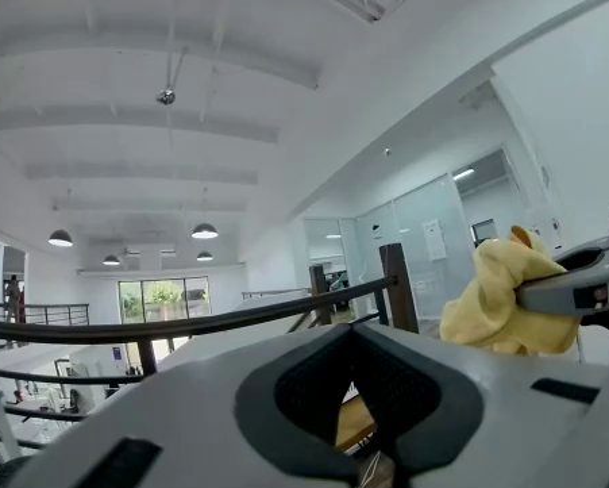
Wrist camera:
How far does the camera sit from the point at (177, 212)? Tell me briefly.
I'd estimate 521 centimetres.
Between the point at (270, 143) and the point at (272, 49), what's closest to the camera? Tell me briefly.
It looks like the point at (272, 49) is nearer.
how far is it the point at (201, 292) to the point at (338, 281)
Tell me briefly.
Somewhere around 432 centimetres.
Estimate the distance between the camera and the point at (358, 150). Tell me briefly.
That's 171 centimetres.
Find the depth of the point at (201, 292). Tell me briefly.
It's 635 centimetres away.
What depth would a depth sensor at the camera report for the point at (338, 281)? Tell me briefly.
Its depth is about 515 centimetres.
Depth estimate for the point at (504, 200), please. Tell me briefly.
310 centimetres or so.
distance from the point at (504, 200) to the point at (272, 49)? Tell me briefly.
roughly 524 centimetres
